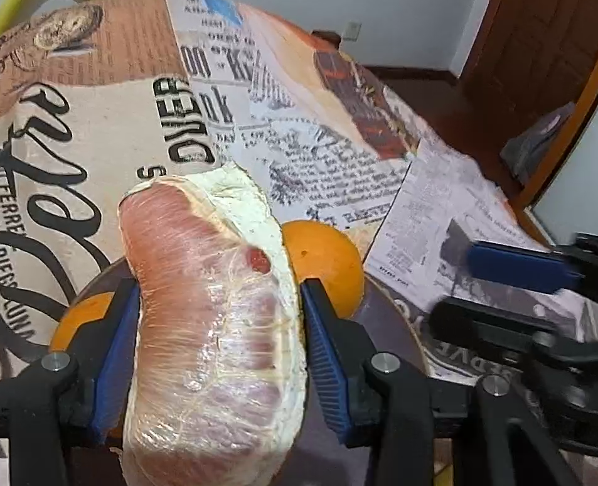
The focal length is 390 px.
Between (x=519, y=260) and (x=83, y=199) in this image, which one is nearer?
(x=519, y=260)

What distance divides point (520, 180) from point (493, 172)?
13.9 cm

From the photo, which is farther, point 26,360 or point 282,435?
point 26,360

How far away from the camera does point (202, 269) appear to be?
109 millimetres

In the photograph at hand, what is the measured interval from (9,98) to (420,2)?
192.0cm

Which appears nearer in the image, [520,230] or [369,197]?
[369,197]

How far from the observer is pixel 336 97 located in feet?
1.460

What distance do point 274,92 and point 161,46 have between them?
0.461 feet

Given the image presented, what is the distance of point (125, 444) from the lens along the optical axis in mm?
85

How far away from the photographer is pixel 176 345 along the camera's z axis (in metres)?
0.096

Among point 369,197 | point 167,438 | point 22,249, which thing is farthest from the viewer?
point 369,197

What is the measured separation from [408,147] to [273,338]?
349 millimetres

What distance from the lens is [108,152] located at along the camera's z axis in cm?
28.1

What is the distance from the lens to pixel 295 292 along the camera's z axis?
11.6 centimetres

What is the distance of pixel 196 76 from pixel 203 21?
0.423 ft

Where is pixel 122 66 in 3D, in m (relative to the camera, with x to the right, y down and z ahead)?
(-0.180, -0.183, 0.341)

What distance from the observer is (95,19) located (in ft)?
1.175

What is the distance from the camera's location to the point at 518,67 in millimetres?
1666

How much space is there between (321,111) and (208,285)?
13.55 inches

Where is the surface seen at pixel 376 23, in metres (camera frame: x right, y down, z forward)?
(0.412, -1.016, 1.607)

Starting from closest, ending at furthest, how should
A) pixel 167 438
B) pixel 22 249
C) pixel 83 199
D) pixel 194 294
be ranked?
pixel 167 438, pixel 194 294, pixel 22 249, pixel 83 199

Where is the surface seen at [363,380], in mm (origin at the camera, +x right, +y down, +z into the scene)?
(15, 30, 80)

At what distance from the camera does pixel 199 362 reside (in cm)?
9.3
